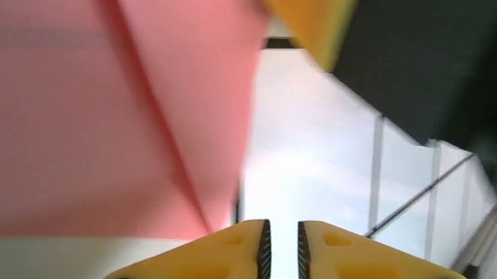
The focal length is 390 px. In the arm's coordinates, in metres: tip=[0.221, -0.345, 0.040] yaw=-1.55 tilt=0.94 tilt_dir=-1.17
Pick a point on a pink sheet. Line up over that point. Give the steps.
Pink sheet: at (118, 22)
Spot straight below the gripper: (203, 204)
Error right in the picture ≈ -0.023 m
Error up in the picture ≈ 0.052 m
Picture right, in the arm's axes = (cos(yaw), sin(yaw)) = (cos(-1.55), sin(-1.55)) = (0.021, -1.000)
Picture up, in the arm's axes = (-sin(yaw), cos(yaw)) = (1.000, 0.021)
Move = error right * picture right + error up * picture up = -0.023 * (0.021, -1.000) + 0.052 * (1.000, 0.021) = (0.052, 0.024) m
Goal = tip + move = (0.221, -0.345) + (0.052, 0.024) = (0.273, -0.321) m
Length of the move = sqrt(0.052^2 + 0.024^2) = 0.057 m
Lined up before the move (within 0.02 m)? 0.057 >= 0.02, so no
